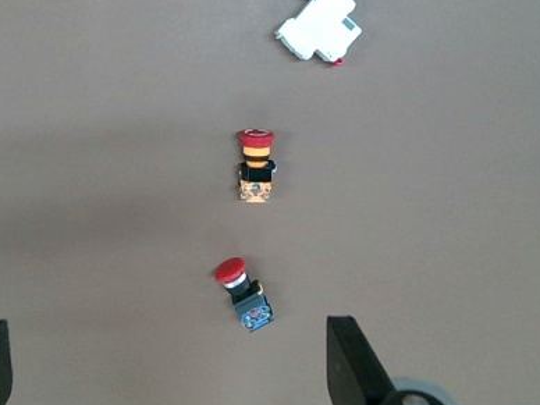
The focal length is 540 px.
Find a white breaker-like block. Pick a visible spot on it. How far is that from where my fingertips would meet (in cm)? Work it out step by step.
Where the fingertips would meet: at (168, 327), depth ≈ 16.4 cm
White breaker-like block: at (322, 31), depth ≈ 55.7 cm
Ahead = object depth − fingertip depth = 55.7 − 16.4 = 39.3 cm
Right of the fingertips ≈ 13.3 cm
Down from the fingertips ≈ -16.4 cm
Distance = √(ahead² + right² + down²) = √(39.3² + 13.3² + (-16.4)²) = 44.6 cm
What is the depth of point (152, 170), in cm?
61.2
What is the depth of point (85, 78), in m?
0.597
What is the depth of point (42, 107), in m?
0.602
